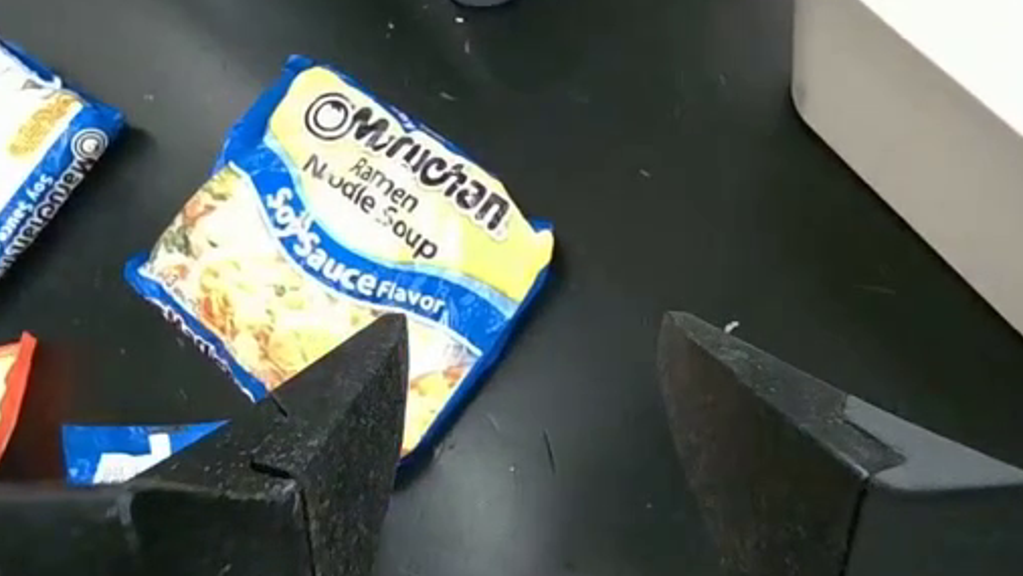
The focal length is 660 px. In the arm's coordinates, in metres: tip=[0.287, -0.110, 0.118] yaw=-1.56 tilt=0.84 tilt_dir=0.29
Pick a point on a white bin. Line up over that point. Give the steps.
White bin: pixel (1013, 59)
Spot straight below the gripper: (630, 441)
Gap right in the image ~ 0.136 m
Gap up in the image ~ 0.115 m
Image right, in the arm's axes = (cos(yaw), sin(yaw)) = (cos(-1.56), sin(-1.56)) = (0.011, -1.000)
Image up, in the arm's axes = (-sin(yaw), cos(yaw)) = (1.000, 0.011)
Move = gap right * image right + gap up * image up = 0.136 * (0.011, -1.000) + 0.115 * (1.000, 0.011) = (0.116, -0.135) m
Goal = tip + move = (0.287, -0.110) + (0.116, -0.135) = (0.403, -0.245) m
Distance to move = sqrt(0.116**2 + (-0.135)**2) = 0.178 m
Lined up already (within 0.02 m)? 0.178 >= 0.02, so no
